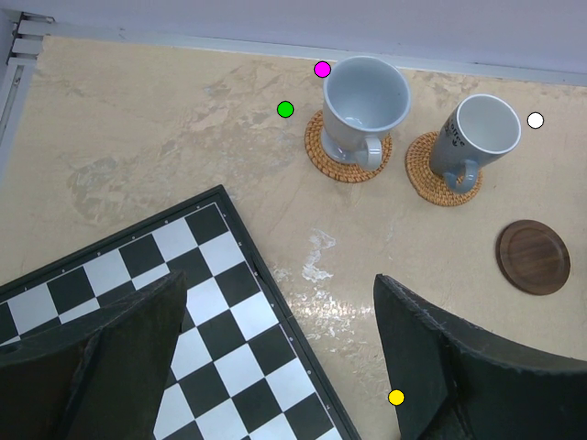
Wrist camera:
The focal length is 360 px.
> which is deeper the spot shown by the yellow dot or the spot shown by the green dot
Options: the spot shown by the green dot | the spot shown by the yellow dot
the spot shown by the green dot
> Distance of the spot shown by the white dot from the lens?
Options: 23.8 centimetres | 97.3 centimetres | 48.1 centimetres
48.1 centimetres
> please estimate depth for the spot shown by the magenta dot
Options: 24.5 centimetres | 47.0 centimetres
47.0 centimetres
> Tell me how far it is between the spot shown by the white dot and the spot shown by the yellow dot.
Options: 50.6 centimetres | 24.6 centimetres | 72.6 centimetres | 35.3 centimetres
50.6 centimetres
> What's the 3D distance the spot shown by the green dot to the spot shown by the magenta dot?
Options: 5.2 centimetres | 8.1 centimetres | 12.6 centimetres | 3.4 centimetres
8.1 centimetres
